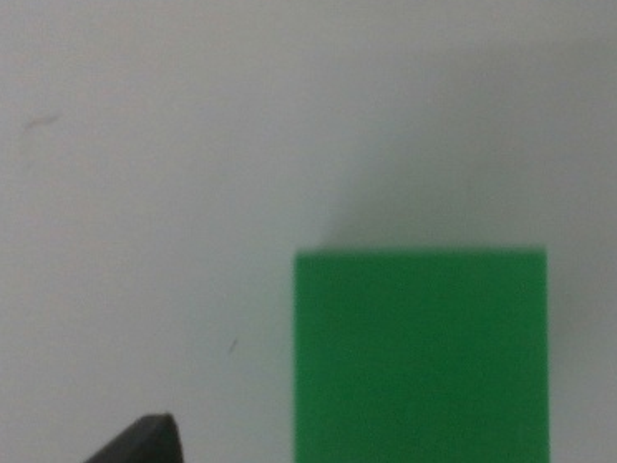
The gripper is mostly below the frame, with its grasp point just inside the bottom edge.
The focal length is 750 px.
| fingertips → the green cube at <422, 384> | 1.3 in |
